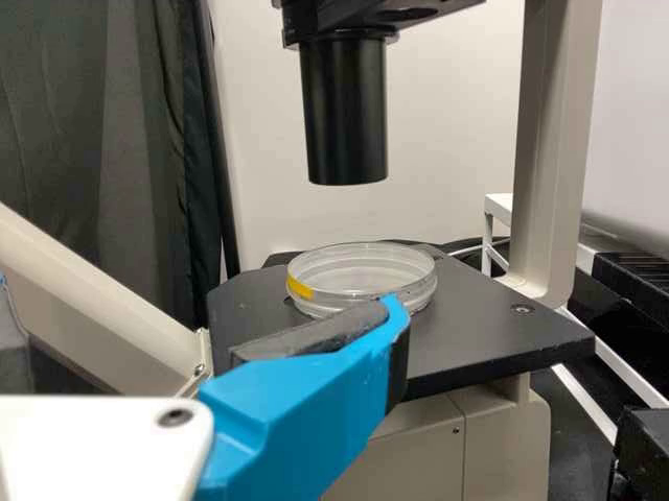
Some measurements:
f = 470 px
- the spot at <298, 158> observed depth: 98.8 centimeters
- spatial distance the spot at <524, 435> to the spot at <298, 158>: 79.0 centimeters
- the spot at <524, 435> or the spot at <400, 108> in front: the spot at <524, 435>
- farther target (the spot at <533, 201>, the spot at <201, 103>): the spot at <201, 103>
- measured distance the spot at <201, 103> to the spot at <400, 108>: 40.0 centimeters
